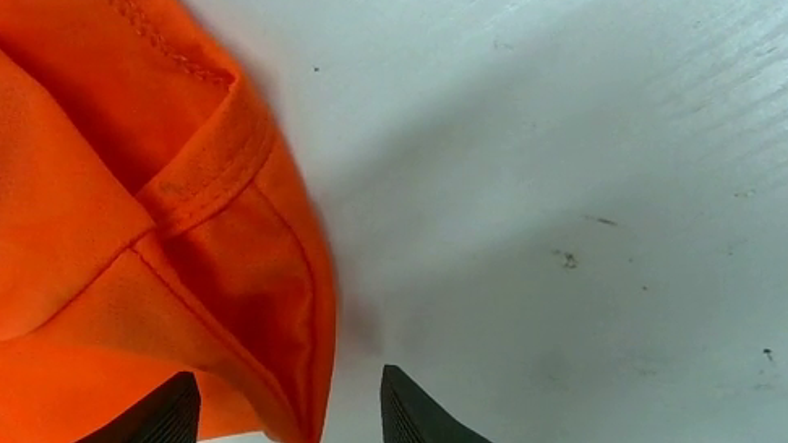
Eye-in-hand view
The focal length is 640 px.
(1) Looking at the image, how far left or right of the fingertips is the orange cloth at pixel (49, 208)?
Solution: 5.8 cm left
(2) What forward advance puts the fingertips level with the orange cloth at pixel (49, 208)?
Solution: 3.5 cm
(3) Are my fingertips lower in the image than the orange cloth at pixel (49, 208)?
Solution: yes
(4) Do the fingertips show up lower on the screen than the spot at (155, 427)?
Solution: no
